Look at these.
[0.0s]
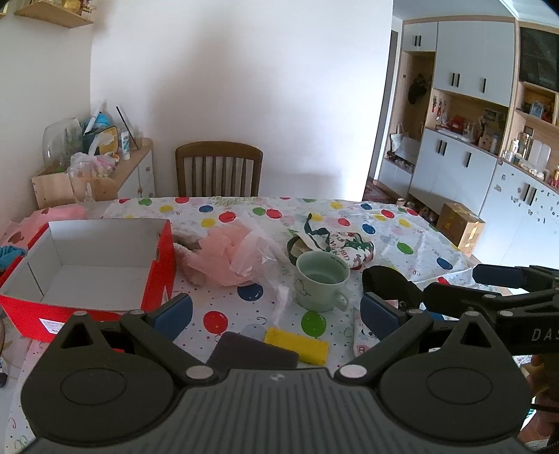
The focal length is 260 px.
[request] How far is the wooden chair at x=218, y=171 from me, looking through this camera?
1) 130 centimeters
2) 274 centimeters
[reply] 1
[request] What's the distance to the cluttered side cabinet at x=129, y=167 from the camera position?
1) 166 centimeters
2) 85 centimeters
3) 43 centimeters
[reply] 2
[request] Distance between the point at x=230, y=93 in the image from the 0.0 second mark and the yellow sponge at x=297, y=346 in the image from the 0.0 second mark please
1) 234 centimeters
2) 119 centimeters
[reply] 2
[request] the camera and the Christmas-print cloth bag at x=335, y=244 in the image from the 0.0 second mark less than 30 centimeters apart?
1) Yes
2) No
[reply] 2
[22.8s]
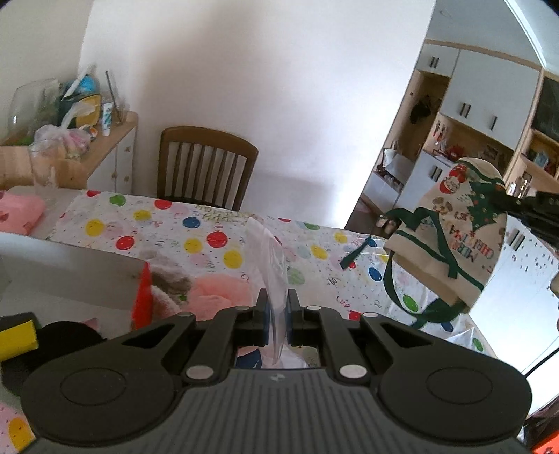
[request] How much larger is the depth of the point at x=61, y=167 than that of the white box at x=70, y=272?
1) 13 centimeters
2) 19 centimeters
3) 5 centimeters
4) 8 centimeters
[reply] 2
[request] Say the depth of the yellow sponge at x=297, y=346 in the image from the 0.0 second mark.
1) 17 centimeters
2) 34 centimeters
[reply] 2
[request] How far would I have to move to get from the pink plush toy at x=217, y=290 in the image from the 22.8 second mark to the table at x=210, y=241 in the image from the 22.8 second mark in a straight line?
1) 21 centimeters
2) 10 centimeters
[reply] 1
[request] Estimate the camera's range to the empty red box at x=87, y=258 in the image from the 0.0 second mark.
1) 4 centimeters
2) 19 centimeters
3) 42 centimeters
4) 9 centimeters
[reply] 3
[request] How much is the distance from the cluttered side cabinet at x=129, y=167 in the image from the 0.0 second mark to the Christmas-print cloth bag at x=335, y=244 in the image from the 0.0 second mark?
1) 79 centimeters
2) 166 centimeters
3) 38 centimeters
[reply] 1
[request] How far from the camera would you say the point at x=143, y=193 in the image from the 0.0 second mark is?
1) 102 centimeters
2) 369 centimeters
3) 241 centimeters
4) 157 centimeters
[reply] 1
